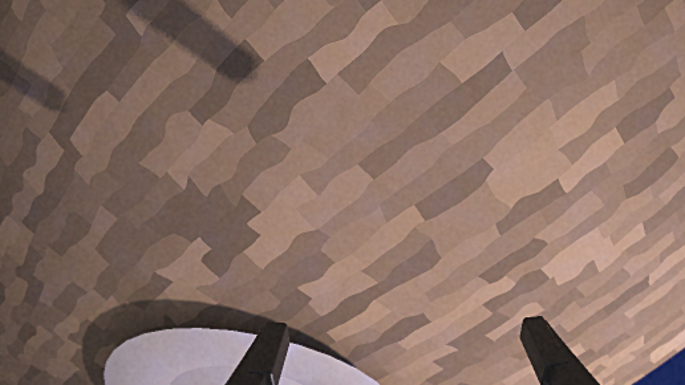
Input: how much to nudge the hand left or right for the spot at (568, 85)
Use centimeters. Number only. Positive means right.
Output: 7.8
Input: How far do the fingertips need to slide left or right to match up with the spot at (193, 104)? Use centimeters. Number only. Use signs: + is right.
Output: -9.1
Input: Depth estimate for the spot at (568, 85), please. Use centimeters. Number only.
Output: 18.3
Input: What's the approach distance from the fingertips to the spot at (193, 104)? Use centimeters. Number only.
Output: 5.7
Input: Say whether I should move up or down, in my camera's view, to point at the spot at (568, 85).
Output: up
